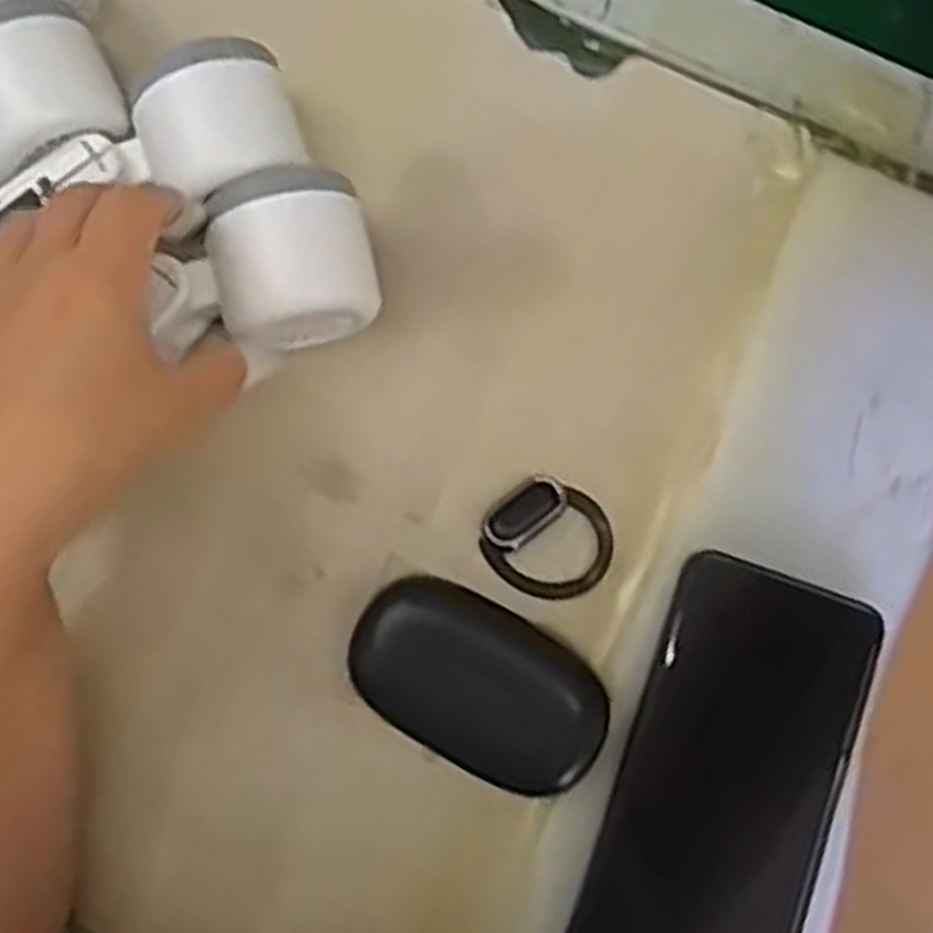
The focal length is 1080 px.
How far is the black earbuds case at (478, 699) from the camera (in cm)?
40.0
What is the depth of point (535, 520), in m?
0.398
